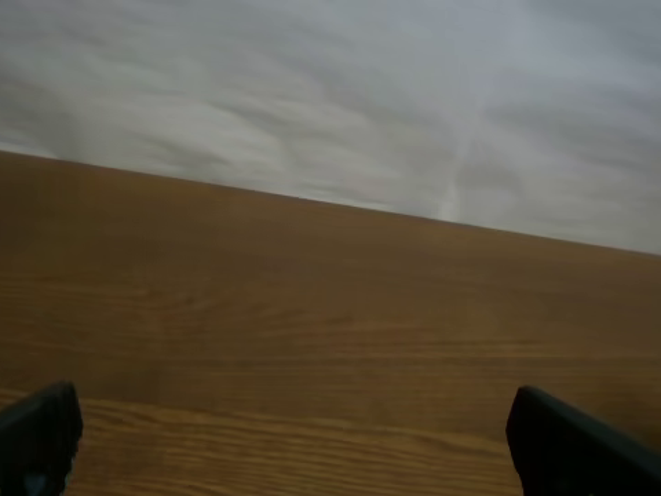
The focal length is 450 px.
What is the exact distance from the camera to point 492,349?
434 millimetres

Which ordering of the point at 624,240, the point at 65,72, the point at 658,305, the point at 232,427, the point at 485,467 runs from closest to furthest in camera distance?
the point at 232,427 → the point at 485,467 → the point at 65,72 → the point at 658,305 → the point at 624,240

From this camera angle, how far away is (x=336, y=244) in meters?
0.548

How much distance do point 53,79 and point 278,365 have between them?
0.477 meters

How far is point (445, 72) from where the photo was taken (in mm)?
584

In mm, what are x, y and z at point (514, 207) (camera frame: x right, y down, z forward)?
(272, -60, 693)

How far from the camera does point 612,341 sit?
496 mm

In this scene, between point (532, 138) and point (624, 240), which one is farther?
point (624, 240)

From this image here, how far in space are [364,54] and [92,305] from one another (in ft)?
1.406

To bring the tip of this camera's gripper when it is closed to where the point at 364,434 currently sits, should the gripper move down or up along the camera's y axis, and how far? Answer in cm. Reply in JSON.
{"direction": "down", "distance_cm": 9.4}

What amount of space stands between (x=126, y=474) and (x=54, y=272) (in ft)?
0.721

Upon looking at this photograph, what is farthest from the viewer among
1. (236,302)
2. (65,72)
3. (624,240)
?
(624,240)

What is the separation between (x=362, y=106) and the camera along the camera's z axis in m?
0.595

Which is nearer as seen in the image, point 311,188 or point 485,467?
point 485,467

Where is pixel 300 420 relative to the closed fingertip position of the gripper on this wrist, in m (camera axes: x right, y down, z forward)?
(-0.012, 0.084, 0.213)

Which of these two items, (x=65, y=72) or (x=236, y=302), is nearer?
(x=236, y=302)

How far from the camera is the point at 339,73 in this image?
22.49 inches

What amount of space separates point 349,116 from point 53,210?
1.253ft

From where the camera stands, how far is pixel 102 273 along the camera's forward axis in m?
0.397

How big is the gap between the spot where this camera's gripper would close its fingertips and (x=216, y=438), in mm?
214

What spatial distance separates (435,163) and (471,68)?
0.129 m

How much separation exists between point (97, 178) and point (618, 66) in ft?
2.260

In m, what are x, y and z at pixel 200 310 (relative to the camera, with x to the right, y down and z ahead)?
(-0.115, 0.056, 0.386)

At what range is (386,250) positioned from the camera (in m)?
0.566

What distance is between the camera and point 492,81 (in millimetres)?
596

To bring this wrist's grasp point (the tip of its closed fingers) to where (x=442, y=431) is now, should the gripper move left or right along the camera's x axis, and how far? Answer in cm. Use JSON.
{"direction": "right", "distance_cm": 8.9}

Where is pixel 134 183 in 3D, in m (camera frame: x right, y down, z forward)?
(-0.262, -0.085, 0.574)
